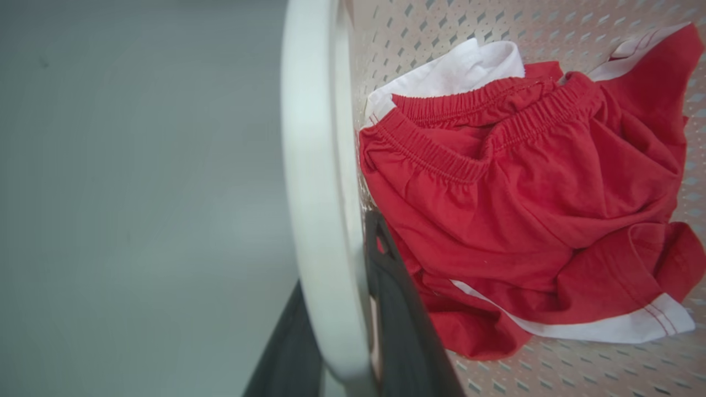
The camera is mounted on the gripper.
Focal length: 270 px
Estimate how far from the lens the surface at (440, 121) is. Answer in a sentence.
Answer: Seen from the camera, the surface at (440, 121) lies at a depth of 16.9 centimetres.
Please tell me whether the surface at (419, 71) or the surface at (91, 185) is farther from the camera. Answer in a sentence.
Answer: Measured from the camera, the farther of the surface at (419, 71) and the surface at (91, 185) is the surface at (91, 185).
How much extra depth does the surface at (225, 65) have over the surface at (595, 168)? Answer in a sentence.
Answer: Behind the surface at (595, 168), at a greater camera distance, sits the surface at (225, 65), by 6.9 centimetres.
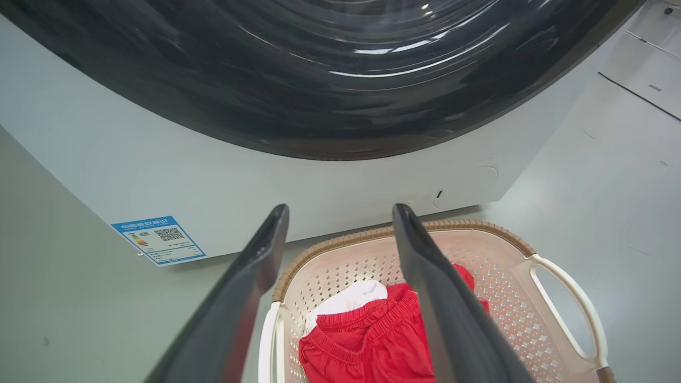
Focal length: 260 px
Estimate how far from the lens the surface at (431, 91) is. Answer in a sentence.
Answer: Seen from the camera, the surface at (431, 91) lies at a depth of 21.2 centimetres.
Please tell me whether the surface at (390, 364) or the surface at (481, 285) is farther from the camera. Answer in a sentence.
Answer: Measured from the camera, the farther of the surface at (390, 364) and the surface at (481, 285) is the surface at (481, 285).
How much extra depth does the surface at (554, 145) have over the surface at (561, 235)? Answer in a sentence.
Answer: Behind the surface at (561, 235), at a greater camera distance, sits the surface at (554, 145), by 19.1 centimetres.
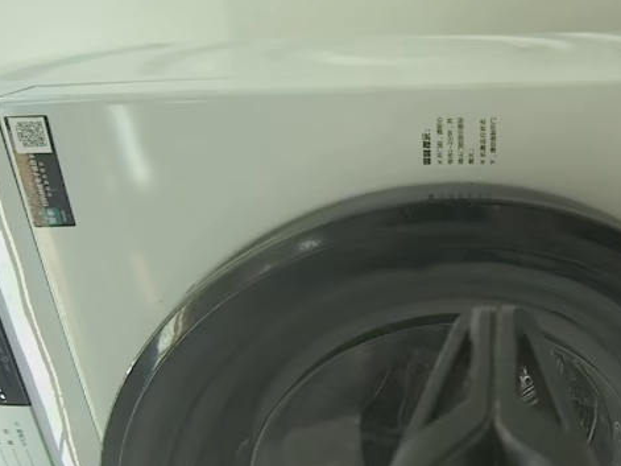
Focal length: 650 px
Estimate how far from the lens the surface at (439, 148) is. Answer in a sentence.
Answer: Seen from the camera, the surface at (439, 148) lies at a depth of 40.2 centimetres.
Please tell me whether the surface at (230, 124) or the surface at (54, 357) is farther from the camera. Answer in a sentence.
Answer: Measured from the camera, the farther of the surface at (230, 124) and the surface at (54, 357) is the surface at (54, 357).
